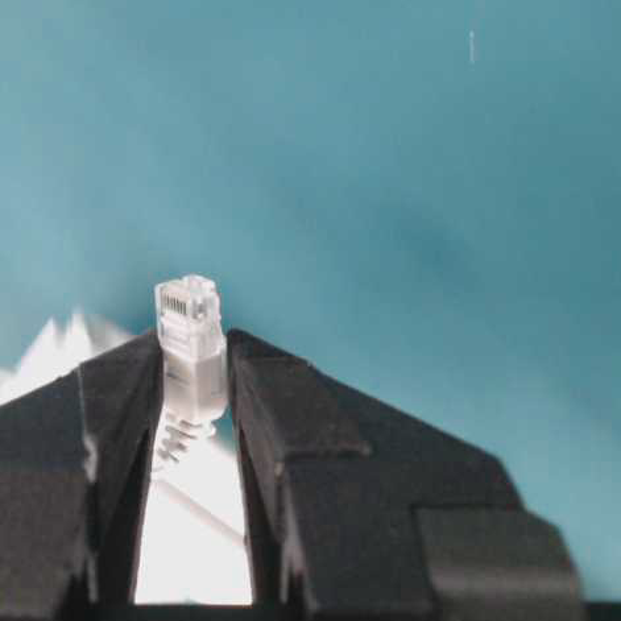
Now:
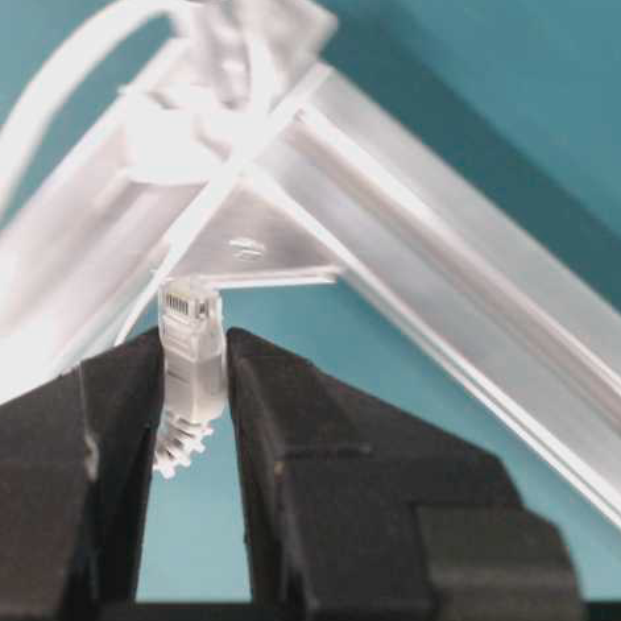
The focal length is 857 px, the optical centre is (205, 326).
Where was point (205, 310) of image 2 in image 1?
moved
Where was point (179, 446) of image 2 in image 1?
moved
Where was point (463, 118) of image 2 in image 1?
hidden
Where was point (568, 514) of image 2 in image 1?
out of view
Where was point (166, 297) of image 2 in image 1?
moved
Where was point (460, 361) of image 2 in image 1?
out of view
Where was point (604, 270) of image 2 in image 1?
hidden
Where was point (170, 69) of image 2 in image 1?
hidden
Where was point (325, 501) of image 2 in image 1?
on the gripper
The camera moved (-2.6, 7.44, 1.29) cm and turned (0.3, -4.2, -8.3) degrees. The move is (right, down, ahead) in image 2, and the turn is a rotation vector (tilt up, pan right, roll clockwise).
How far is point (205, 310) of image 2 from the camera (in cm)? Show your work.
Same point in image 1: it moved, so can't triangulate
Depth by eye ≈ 15.4 cm
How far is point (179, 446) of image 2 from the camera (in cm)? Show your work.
Same point in image 1: it moved, so can't triangulate
Depth by eye ≈ 16.4 cm
